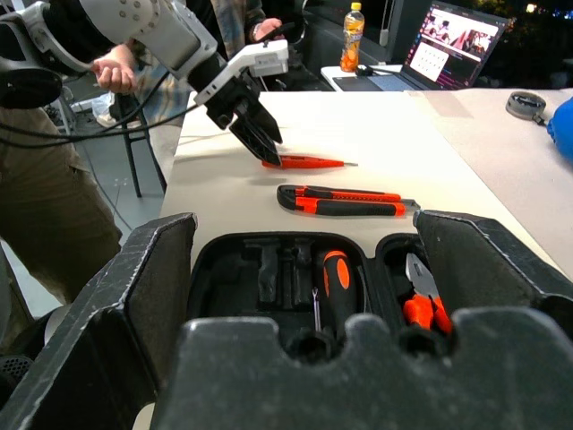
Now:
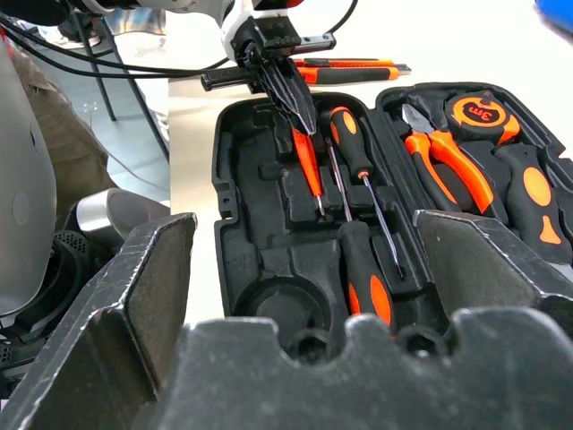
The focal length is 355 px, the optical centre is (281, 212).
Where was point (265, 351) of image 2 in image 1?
on the gripper
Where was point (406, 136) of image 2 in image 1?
[406, 299]
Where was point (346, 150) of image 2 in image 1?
[335, 308]
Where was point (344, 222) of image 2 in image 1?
hidden
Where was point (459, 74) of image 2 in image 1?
hidden
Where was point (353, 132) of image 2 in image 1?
[345, 285]
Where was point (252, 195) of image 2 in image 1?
hidden
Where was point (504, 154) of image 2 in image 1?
hidden
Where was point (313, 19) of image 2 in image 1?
[325, 142]
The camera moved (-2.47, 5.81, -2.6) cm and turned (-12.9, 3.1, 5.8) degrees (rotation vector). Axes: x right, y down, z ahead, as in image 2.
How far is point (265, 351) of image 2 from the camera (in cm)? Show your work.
Match in image 1: it moves with the camera, so can't triangulate
Estimated depth ≈ 4.9 cm
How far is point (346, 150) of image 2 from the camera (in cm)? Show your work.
Match in image 1: (335, 308)
Lens distortion: small
Corrected for the turn = (335, 308) rotated by (12.9, -3.1, -5.8) degrees = (319, 221)
Disparity in y = 221 − 150 = 71 px
Pixels from centre = 221 − 212 = 9 px
Depth = (focal length × move down − pixels from centre × move ahead) ÷ disparity = (355 × 5.81 − 9 × (-2.6)) ÷ 71 = (2062.55 − (-23.4)) ÷ 71 = 2085.95 ÷ 71 = 29.4 cm
